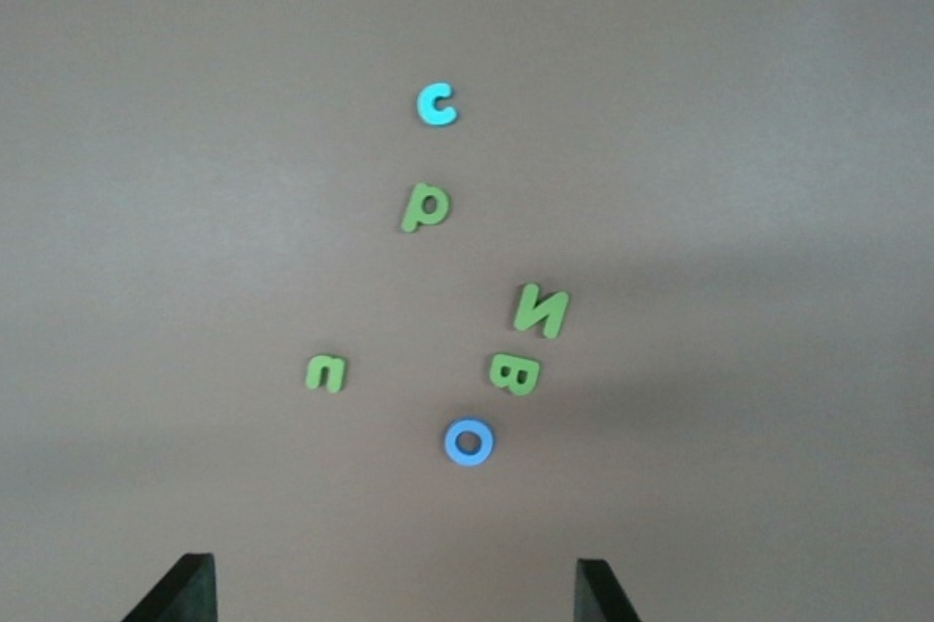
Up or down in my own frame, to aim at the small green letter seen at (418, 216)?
Up.
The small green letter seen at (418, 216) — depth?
394 millimetres.
